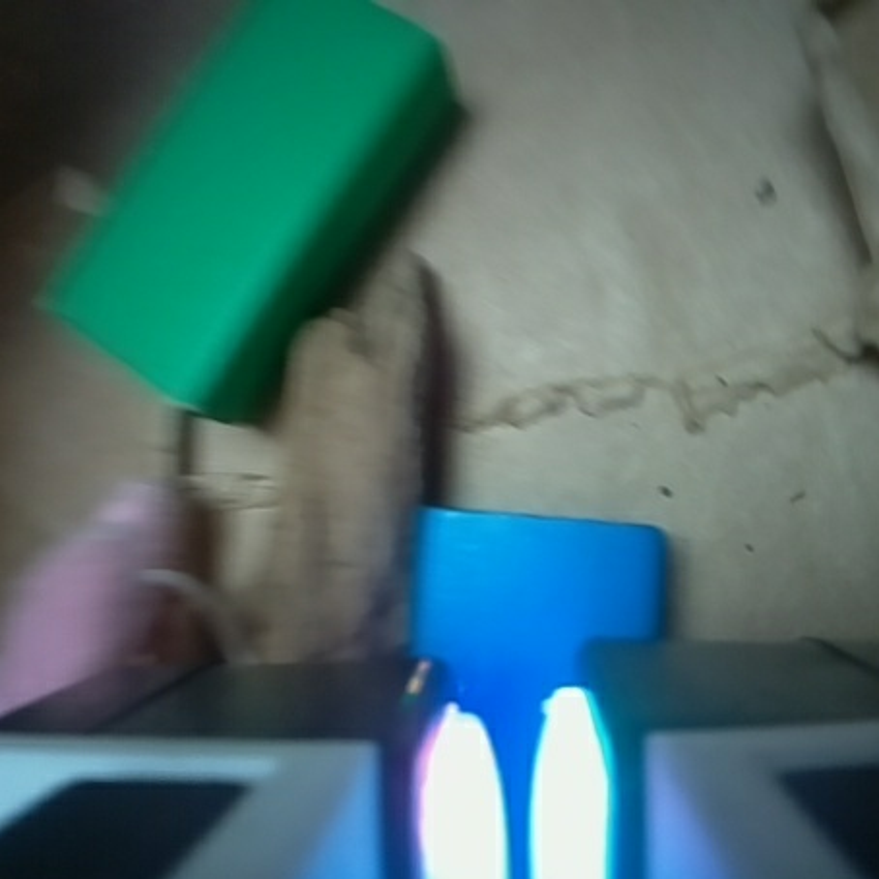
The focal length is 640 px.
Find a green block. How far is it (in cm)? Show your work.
Pixel: (272, 175)
Edge pixels: (162, 123), (358, 257)
Size in pixels = √((358 - 162)² + (257 - 123)²) = 237 px
True size ≈ 3.4 cm
Depth = focal length · true size / size in pixels = 640 · 3.4 / 237 = 9.2 cm
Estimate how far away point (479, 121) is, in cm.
9.3
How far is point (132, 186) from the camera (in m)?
0.09
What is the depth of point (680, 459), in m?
0.09
